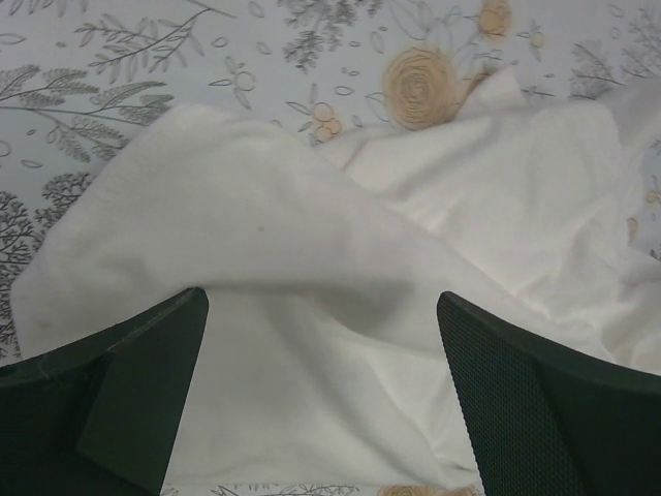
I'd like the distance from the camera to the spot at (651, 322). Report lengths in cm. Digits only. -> 29.4
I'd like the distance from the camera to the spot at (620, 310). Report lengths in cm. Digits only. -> 27.8
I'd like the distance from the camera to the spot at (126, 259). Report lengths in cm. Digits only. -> 15.7
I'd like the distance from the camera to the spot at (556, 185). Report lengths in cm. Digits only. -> 20.6
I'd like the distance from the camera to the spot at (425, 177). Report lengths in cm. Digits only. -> 18.9
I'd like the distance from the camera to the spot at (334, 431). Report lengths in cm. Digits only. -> 19.8
